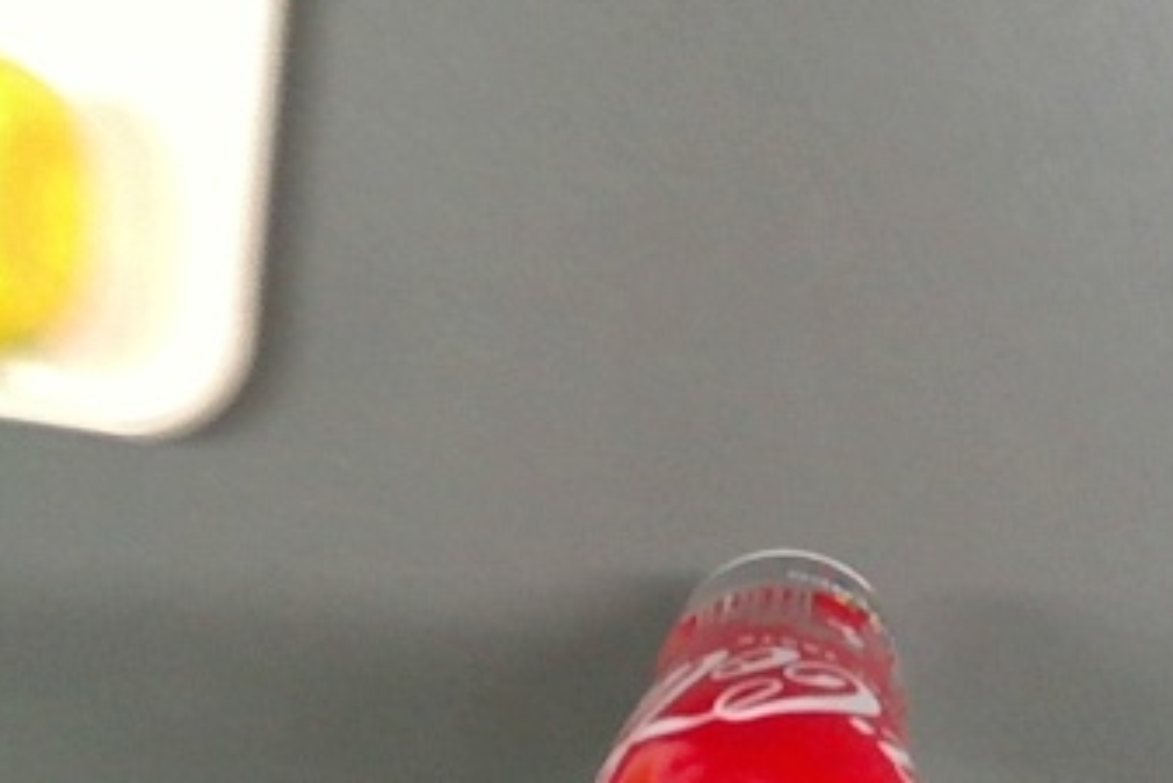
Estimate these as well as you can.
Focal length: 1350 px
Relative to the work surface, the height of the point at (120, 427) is 0.0 cm.
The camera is 38.7 cm above the work surface.
